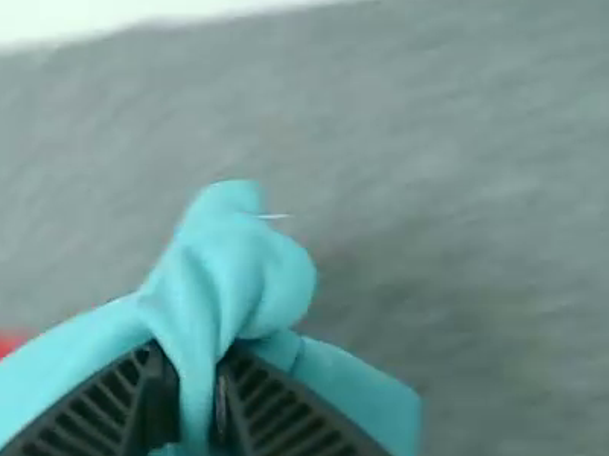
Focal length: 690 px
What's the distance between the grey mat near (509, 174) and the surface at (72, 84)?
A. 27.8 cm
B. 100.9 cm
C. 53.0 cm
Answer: A. 27.8 cm
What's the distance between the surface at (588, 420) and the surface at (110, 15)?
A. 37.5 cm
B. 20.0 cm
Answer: A. 37.5 cm
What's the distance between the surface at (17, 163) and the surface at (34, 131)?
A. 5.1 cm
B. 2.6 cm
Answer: B. 2.6 cm
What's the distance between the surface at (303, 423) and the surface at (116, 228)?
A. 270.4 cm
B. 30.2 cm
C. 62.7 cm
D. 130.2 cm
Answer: B. 30.2 cm
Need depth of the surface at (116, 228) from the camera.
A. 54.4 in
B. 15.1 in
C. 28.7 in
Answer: B. 15.1 in
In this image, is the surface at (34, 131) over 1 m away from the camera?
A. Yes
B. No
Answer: B. No
